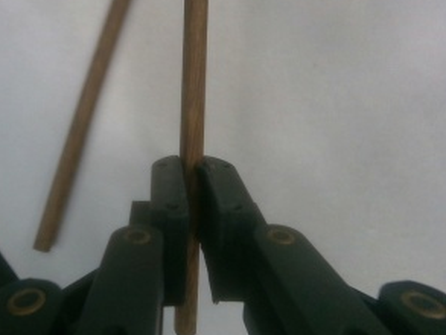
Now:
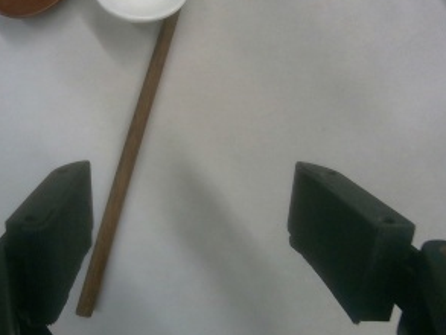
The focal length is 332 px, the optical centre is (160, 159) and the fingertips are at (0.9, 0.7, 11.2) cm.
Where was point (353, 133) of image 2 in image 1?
[348, 72]
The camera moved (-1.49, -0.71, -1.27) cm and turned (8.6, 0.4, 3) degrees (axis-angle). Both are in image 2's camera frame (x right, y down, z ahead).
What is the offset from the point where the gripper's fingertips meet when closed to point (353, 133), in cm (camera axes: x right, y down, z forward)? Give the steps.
Match in image 1: (348, 72)
Lens distortion: small
Corrected for the turn = (348, 72) rotated by (-8.6, -0.4, -3) degrees = (336, 115)
Parallax in y = 115 - 133 = -18 px
Pixels from centre = 115 - 159 = -44 px
Depth = (focal length · move down - pixels from centre · move ahead) / parallax = (332 · (-0.71) - (-44) · (-1.27)) / (-18) = (-235.72 - 55.88) / (-18) = -291.6 / (-18) = 16.2 cm
Right of the camera = (x - centre x) · depth / focal length = (353 - 160) · 16.2 / 332 = 9.4 cm
Down from the camera = (y - centre y) · depth / focal length = (133 - 159) · 16.2 / 332 = -1.3 cm
From the fingertips = (right, down, depth) - fingertips = (9.4, -1.3, 16.2) - (0.9, 0.7, 11.2) = (8.5, -2.0, 5.0) cm
Would the fingertips close on that exact spot? no
